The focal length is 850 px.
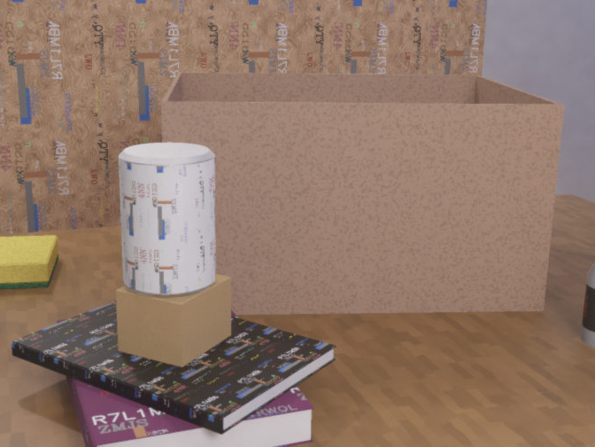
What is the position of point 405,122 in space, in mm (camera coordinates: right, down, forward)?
(108, -100, 839)

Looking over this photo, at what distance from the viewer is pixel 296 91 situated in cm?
111.7

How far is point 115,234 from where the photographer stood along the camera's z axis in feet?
3.788

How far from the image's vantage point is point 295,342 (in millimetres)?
710

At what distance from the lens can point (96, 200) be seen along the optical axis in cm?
151.0

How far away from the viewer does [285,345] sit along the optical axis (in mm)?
705

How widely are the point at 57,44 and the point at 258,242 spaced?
0.741 metres

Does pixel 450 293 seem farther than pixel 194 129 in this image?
Yes

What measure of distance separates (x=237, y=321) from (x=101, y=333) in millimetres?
119

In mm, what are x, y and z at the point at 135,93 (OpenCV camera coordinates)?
(-284, -228, 1484)

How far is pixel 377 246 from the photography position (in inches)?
34.30

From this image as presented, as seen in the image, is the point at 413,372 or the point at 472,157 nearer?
the point at 413,372

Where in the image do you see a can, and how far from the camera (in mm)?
(167,218), 635 mm

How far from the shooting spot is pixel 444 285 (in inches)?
34.99

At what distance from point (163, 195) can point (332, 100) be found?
1.752 ft

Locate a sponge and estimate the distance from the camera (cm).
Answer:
[19,262], 93.6 cm

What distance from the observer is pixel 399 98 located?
3.708ft

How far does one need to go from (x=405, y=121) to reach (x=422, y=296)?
18.7cm
